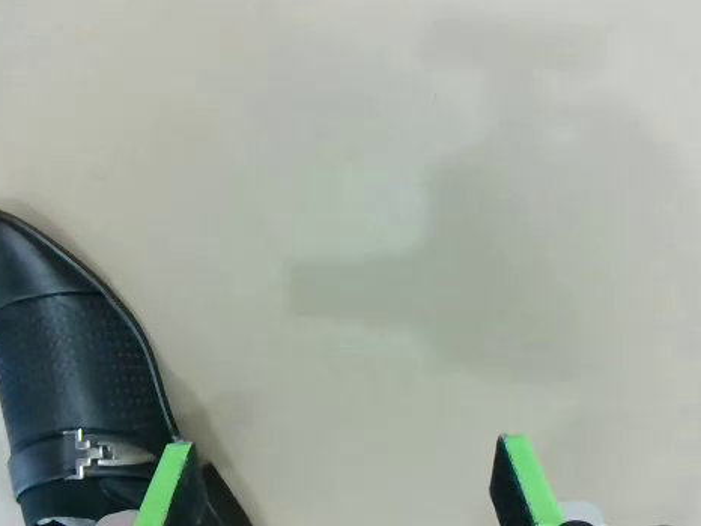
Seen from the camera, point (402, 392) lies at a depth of 27.8 cm.
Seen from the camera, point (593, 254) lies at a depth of 24.8 cm.
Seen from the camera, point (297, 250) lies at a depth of 26.9 cm.
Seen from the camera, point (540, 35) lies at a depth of 23.0 cm.
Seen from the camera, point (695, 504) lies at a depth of 26.8 cm.
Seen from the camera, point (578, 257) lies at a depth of 25.0 cm.
